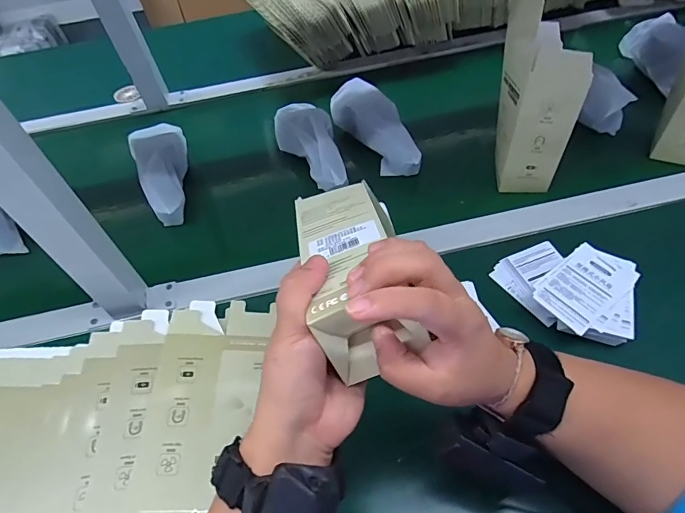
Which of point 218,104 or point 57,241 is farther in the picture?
point 218,104

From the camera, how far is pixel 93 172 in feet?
2.166

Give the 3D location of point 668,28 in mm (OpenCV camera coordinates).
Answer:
(510, -357, 692)

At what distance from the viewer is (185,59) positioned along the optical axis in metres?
1.046

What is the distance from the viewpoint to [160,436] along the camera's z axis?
1.309ft

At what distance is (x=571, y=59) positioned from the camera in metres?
0.433

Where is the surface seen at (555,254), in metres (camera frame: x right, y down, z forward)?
(0.239, -0.002, 0.495)

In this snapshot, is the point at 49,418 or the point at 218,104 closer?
the point at 49,418

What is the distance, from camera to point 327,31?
722 mm

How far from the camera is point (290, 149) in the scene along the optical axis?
25.48 inches

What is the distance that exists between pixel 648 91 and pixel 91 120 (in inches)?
36.01

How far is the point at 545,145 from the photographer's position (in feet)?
1.676

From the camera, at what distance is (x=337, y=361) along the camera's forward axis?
0.891 ft

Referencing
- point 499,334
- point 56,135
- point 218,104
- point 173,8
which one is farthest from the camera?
point 173,8

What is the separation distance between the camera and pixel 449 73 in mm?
797

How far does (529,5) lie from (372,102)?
0.844ft

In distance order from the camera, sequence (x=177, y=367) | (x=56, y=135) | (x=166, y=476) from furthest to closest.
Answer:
1. (x=56, y=135)
2. (x=177, y=367)
3. (x=166, y=476)

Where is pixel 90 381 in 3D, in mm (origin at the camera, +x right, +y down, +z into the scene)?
(-240, 119, 425)

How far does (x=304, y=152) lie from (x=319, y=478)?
47.2 centimetres

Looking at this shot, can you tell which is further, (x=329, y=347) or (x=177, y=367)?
(x=177, y=367)

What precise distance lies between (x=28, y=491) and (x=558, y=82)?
0.609m

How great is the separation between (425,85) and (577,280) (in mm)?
531

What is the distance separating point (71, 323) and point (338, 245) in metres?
0.369
